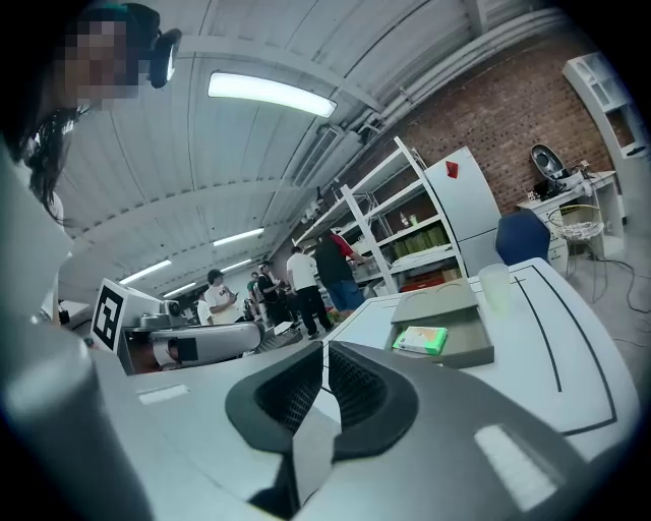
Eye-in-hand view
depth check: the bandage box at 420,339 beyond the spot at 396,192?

no

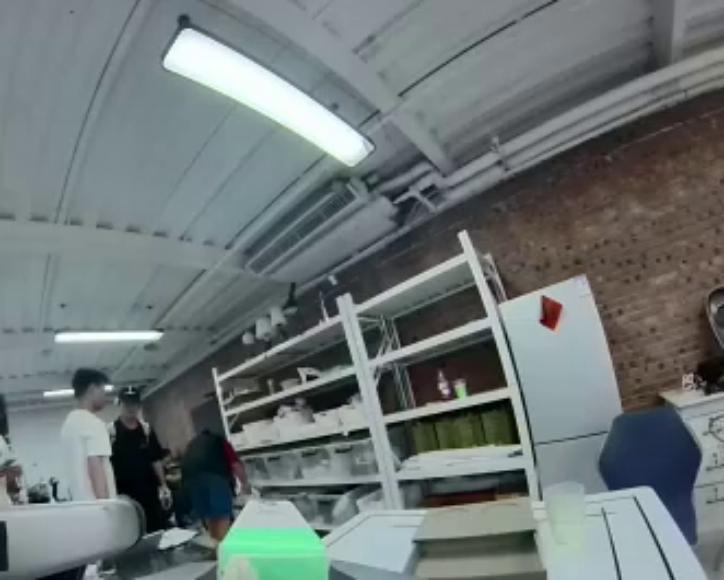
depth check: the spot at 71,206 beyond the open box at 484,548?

yes

